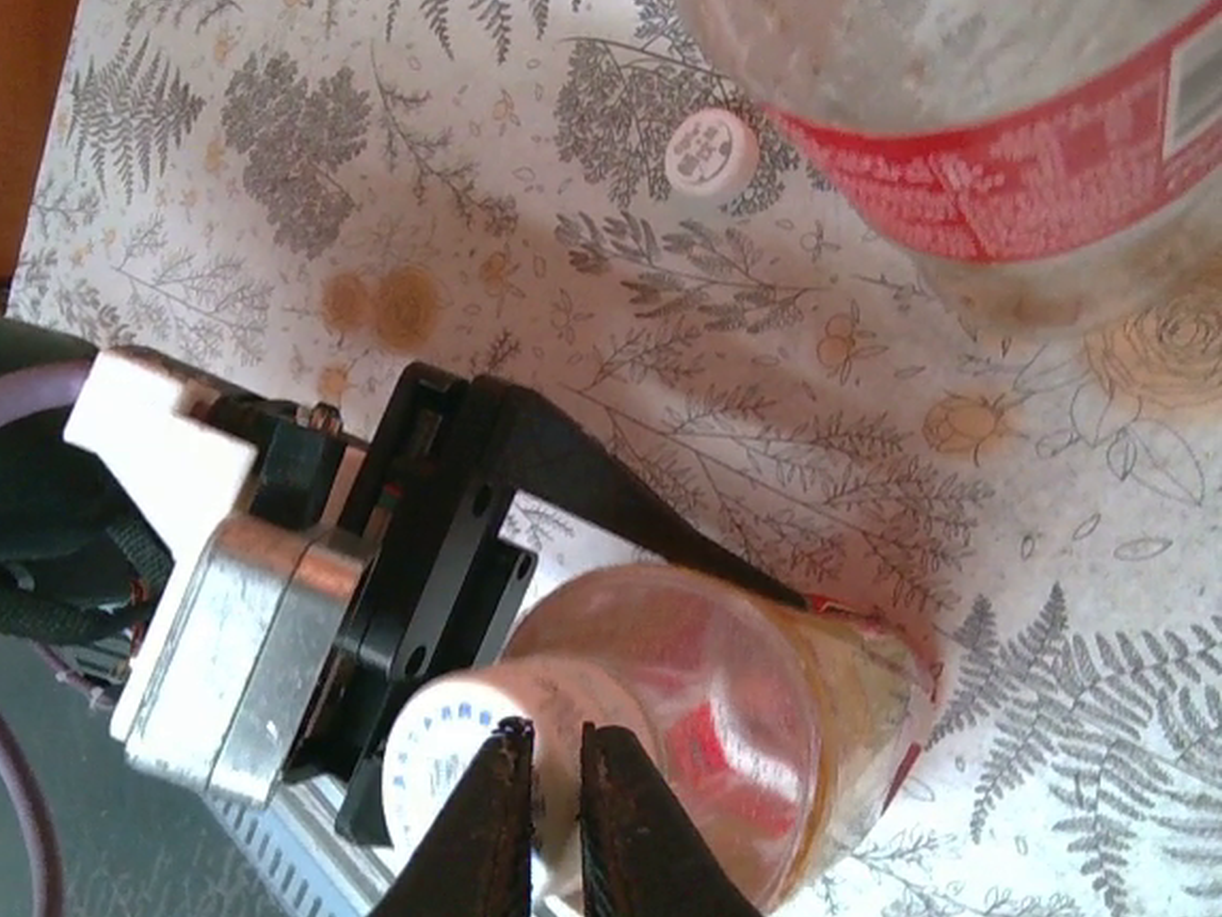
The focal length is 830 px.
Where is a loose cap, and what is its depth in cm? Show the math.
Position in the image: (711, 152)
Endpoints: (666, 153), (758, 153)
Apparent size = 758 - 666 = 92 px
Actual size ≈ 3.1 cm
Depth = focal length * actual size / apparent size = 830 * 3.1 / 92 = 28.0 cm
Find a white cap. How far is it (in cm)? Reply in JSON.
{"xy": [438, 760], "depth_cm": 10.1}
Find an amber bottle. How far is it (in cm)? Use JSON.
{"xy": [732, 721], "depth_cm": 12.6}
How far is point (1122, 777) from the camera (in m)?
0.22
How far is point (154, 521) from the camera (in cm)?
13.0
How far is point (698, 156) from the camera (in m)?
0.27
